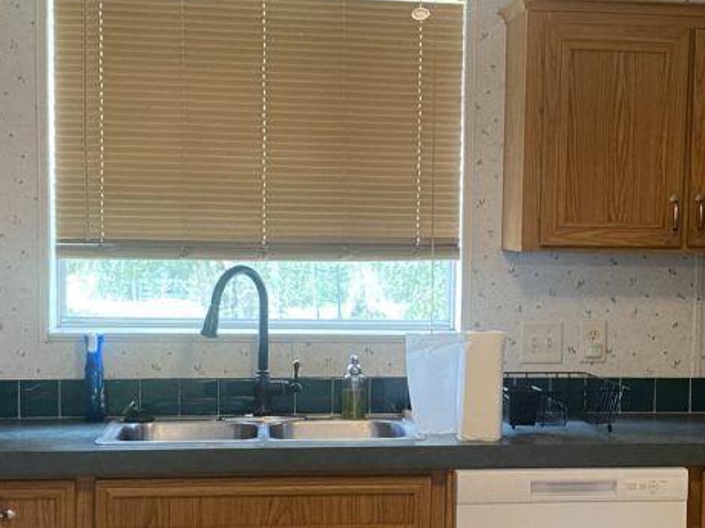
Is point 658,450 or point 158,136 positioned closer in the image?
point 658,450

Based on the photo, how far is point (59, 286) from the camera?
374 cm

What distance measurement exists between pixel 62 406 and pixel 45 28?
106cm

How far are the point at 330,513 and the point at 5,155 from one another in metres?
1.41

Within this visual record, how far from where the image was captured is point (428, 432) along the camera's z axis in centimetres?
331

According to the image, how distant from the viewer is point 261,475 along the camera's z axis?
10.0 feet

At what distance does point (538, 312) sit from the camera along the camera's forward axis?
3758 mm

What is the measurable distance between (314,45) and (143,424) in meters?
1.18

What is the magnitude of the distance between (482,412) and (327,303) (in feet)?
2.54

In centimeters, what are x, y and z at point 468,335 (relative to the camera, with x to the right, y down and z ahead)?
(30, 18, 321)

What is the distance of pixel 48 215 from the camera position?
3684mm

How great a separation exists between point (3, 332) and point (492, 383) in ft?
4.63

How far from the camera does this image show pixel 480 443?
10.3ft

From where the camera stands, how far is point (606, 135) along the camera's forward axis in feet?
11.2

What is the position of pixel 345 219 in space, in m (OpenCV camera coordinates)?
(-0.02, -0.13, 3.74)

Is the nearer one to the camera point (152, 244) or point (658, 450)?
point (658, 450)

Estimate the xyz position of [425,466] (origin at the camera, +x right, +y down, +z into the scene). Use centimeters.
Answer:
(18, 50, 308)

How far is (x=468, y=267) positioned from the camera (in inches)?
147

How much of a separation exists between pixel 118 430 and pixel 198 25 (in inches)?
46.0

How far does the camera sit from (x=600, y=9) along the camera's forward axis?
11.2 feet
